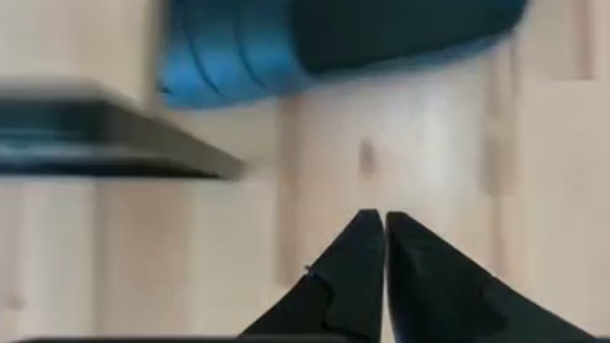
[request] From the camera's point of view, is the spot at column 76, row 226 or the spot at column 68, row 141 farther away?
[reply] the spot at column 76, row 226
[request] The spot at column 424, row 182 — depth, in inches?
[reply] 11 in
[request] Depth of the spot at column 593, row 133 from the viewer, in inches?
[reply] 11 in
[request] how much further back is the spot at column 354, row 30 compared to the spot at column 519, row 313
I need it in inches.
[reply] 7 in
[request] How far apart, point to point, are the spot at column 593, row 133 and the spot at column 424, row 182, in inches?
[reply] 4 in
